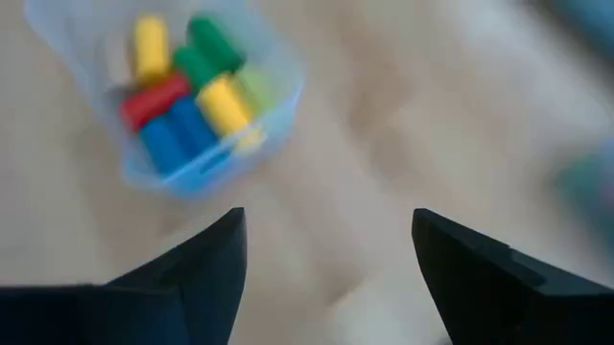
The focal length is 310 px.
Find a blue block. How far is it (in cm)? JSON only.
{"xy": [169, 156], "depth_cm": 25.1}
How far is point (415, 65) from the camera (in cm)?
33.2
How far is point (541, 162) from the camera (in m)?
0.30
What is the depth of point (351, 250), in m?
0.26
